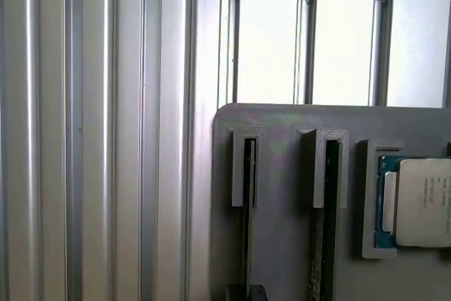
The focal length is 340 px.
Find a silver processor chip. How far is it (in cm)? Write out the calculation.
Location: (436, 187)
Edge pixels: (433, 246), (438, 158)
Size in the image = √((438 - 433)² + (246 - 158)²) = 88 px
Real size ≈ 4.2 cm
Distance = focal length · real size / size in the image = 340 · 4.2 / 88 = 16.2 cm
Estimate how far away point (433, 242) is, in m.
0.160
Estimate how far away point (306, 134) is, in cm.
16.5
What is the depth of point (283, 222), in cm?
17.2
